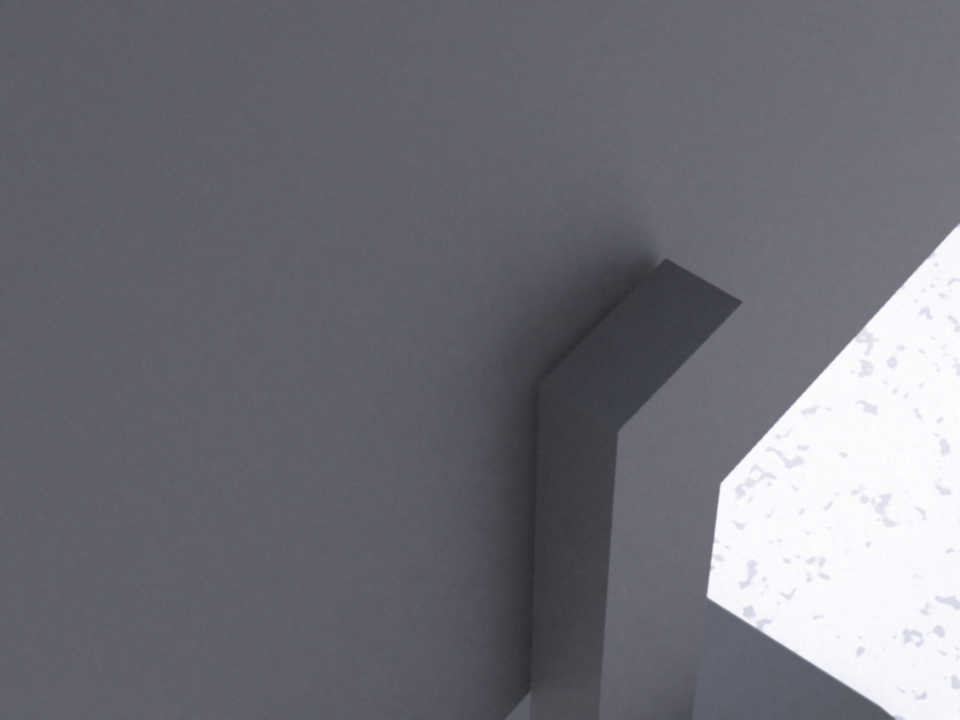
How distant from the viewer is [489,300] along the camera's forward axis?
58.9 centimetres

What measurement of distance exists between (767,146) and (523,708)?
0.279m

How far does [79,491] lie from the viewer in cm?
48.0

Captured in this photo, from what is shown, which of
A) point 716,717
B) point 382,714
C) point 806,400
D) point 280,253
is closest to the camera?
point 280,253

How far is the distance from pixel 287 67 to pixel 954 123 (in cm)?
39.6

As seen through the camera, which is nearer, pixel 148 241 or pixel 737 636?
pixel 148 241

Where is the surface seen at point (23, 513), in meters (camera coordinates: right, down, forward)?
(-0.086, 0.029, 0.468)

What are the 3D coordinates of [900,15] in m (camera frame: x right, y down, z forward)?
(0.122, -0.100, 0.720)

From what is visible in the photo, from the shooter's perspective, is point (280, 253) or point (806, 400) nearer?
point (280, 253)

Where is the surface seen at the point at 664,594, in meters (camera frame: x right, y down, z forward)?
(0.053, 0.068, 0.720)

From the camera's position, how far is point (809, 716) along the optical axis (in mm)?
885

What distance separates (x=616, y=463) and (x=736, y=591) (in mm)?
309

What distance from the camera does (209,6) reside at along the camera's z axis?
0.435 m

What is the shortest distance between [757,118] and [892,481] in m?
0.327

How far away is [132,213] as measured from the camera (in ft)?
1.468

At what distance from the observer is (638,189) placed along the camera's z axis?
62.8cm

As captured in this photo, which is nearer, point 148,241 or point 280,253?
point 148,241

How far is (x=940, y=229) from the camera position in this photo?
858mm

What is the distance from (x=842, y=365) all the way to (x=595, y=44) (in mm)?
457

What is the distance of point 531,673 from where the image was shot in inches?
29.05

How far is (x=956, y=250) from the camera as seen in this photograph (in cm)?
104.2

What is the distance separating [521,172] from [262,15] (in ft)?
0.426

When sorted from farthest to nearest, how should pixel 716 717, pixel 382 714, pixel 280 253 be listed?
1. pixel 716 717
2. pixel 382 714
3. pixel 280 253
